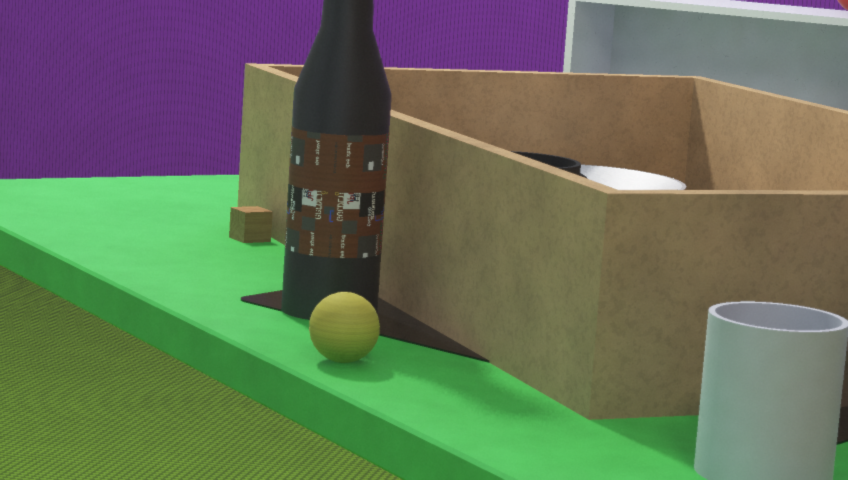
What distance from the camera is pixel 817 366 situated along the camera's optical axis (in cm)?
100.5

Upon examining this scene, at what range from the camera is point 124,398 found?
3590 mm

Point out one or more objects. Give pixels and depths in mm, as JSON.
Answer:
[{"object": "mug", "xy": [770, 392], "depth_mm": 1004}, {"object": "block", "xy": [250, 224], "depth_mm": 1562}]

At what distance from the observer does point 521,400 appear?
1156 millimetres

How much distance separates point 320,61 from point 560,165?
22.0cm

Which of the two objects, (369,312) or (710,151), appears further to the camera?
(710,151)

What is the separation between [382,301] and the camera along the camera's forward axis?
1.384 metres

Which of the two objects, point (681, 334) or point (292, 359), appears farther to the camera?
point (292, 359)

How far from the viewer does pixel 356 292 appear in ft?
4.309

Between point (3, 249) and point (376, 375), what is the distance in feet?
1.523

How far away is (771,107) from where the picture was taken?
167.7 centimetres

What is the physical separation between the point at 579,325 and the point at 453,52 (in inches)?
119.75

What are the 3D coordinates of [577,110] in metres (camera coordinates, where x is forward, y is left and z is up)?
(1.750, -0.125, 0.105)

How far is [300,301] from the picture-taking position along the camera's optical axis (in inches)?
51.77

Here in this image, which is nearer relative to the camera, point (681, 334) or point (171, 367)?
point (681, 334)

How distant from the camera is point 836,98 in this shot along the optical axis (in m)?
2.590

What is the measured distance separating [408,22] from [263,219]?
2.643 m

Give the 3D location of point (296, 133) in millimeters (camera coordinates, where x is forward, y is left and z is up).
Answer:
(1306, 77, 65)
